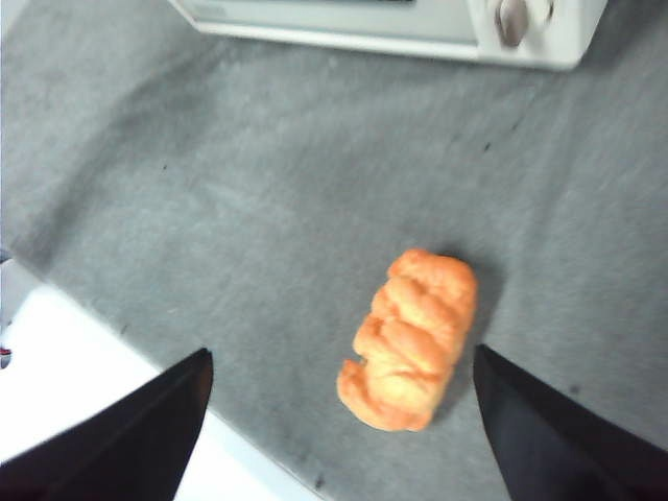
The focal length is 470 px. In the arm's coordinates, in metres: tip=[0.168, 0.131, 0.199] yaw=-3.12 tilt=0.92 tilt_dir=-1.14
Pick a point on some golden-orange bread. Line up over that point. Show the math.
Golden-orange bread: at (411, 336)
Spot straight below the gripper: (486, 424)
Gap right in the image ≈ -0.027 m
Gap up in the image ≈ 0.044 m
Image right, in the arm's axes = (cos(yaw), sin(yaw)) = (cos(-3.12), sin(-3.12)) = (-1.000, -0.022)
Image up, in the arm's axes = (-sin(yaw), cos(yaw)) = (0.022, -1.000)
Move = gap right × image right + gap up × image up = -0.027 × (-1.000, -0.022) + 0.044 × (0.022, -1.000) = (0.028, -0.043) m
Goal = tip + move = (0.168, 0.131) + (0.028, -0.043) = (0.196, 0.088) m
Length of the move = √(0.028² + (-0.043)²) = 0.051 m
Already lined up (within 0.02 m)? 0.051 ≥ 0.02, so no
